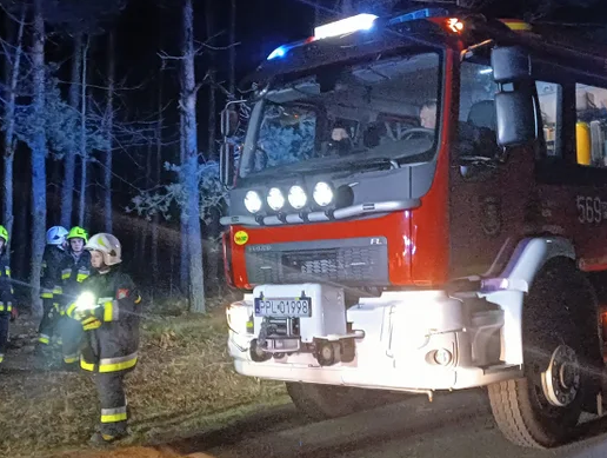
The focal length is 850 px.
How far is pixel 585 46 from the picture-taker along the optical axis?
6.81 meters

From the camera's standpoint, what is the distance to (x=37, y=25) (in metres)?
15.0

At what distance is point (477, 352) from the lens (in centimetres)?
538

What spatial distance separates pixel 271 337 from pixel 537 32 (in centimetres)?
304

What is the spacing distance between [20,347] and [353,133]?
745cm

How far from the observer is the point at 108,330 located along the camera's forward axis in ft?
21.7

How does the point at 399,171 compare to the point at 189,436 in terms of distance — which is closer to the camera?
the point at 399,171

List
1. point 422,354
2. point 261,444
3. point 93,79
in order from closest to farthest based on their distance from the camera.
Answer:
point 422,354, point 261,444, point 93,79

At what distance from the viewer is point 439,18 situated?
570cm

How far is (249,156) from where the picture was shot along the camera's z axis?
673 centimetres

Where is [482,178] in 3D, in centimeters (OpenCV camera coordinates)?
(119, -34, 556)

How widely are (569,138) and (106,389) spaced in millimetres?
4073

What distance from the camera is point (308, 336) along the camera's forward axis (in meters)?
5.77

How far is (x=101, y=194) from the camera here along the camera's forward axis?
3612 cm

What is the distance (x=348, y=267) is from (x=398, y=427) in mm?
1923

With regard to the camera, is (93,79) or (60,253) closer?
(60,253)

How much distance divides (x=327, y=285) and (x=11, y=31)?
54.2 feet

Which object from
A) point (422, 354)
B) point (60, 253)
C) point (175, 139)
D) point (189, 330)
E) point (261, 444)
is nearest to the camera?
point (422, 354)

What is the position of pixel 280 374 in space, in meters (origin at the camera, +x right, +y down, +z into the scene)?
(-0.16, 1.05, 6.13)

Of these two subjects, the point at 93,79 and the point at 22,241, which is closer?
the point at 93,79

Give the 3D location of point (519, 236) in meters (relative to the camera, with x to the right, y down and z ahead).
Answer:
(1.50, 0.05, 5.85)

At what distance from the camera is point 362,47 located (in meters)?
6.08

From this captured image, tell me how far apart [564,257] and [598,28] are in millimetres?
11266
